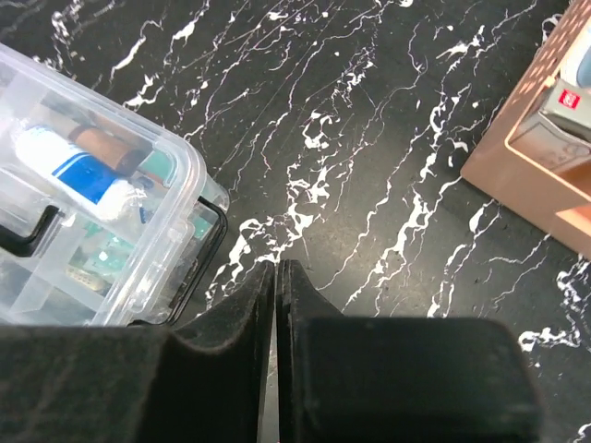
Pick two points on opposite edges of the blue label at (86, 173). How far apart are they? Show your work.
True size ~ 2.5 cm
Edges: (75, 189), (97, 158)
Size in the image = sqrt((97 - 75)**2 + (189 - 158)**2) = 38 px
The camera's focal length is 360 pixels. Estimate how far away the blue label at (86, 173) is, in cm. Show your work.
Depth = focal length * true size / size in the image = 360 * 2.5 / 38 = 23.7 cm
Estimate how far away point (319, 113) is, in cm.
38.2
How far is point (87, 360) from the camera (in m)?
0.031
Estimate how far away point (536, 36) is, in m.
0.385
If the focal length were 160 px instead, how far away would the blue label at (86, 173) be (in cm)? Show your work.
Depth = focal length * true size / size in the image = 160 * 2.5 / 38 = 10.5 cm
